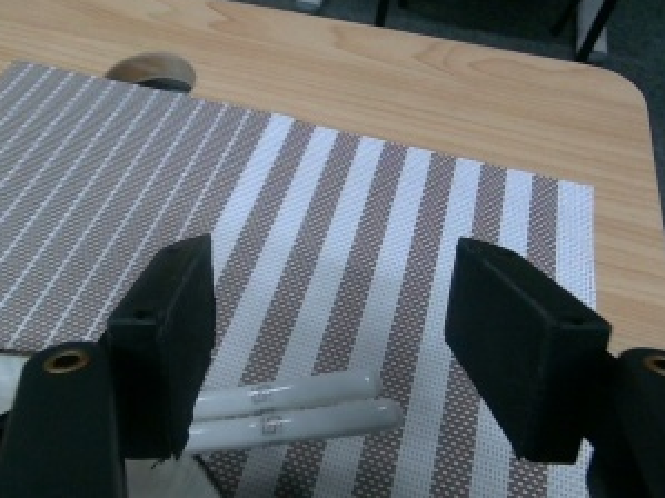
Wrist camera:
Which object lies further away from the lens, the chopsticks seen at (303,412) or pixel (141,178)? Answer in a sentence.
Pixel (141,178) is farther.

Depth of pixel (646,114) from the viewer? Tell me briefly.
Close to 25.6 centimeters.

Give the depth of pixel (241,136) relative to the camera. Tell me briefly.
22.8 centimeters.

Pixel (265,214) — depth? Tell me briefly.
Estimated at 20.3 centimeters.

